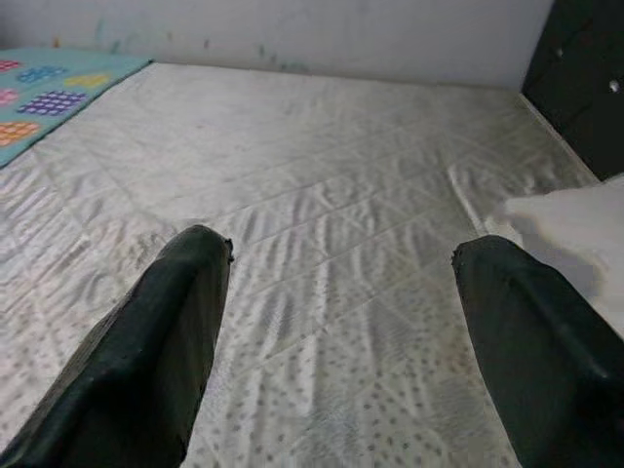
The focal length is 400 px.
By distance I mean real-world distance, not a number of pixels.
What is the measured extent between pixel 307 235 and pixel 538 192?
1.631ft

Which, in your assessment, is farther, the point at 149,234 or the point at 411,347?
the point at 149,234

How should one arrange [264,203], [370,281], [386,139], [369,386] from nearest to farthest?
[369,386] → [370,281] → [264,203] → [386,139]

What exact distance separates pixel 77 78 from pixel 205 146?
22.31 inches

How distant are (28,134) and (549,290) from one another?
1.09 meters

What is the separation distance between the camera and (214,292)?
9.0 cm

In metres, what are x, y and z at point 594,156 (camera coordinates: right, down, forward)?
(0.616, -0.167, 0.863)

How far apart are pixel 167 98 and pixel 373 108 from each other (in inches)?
22.09

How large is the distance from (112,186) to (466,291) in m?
0.79

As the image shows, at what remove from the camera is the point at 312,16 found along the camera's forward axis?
119.2cm

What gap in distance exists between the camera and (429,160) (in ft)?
2.92

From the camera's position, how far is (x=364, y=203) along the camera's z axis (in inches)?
29.64

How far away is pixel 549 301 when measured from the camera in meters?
0.07

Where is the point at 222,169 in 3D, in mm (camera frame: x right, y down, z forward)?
(-179, -131, 822)

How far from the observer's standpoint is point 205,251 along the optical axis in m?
0.09

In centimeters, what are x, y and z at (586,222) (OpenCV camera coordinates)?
(36.4, -1.4, 52.5)

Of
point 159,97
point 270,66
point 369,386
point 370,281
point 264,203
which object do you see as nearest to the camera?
point 369,386

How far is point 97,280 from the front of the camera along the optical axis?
578 mm

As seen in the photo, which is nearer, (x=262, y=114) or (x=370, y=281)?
(x=370, y=281)

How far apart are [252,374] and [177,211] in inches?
13.94

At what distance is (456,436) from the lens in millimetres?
432

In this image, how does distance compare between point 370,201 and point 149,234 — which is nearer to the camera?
point 149,234

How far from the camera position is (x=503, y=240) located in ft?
0.30
